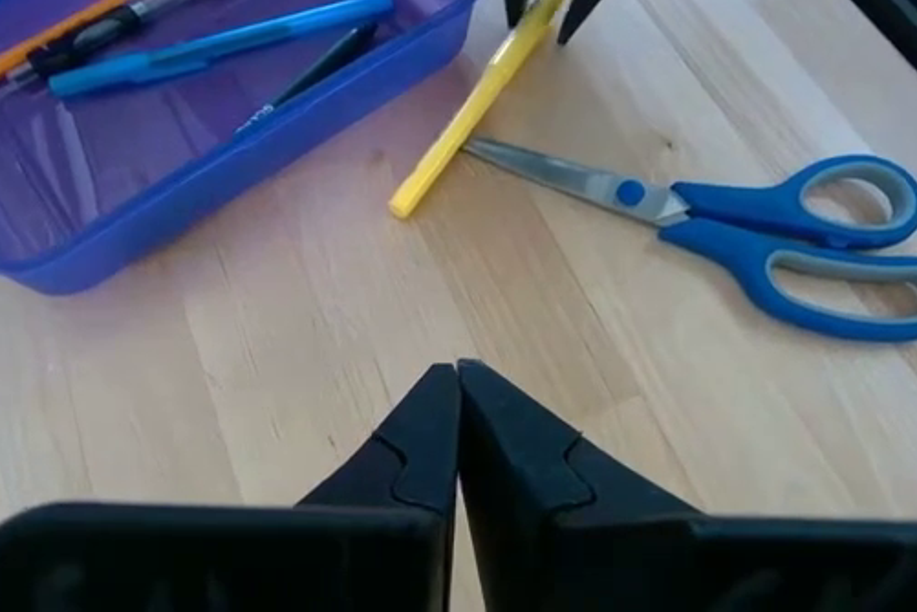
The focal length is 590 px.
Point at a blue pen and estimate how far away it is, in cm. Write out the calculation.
Location: (224, 44)
Edges: (51, 90), (392, 6)
Size in pixels = sqrt((392 - 51)**2 + (90 - 6)**2) = 351 px
Real size ~ 15.0 cm
Depth = focal length * real size / size in pixels = 590 * 15.0 / 351 = 25.2 cm
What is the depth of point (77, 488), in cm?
20.1
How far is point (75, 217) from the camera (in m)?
0.233
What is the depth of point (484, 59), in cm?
25.8
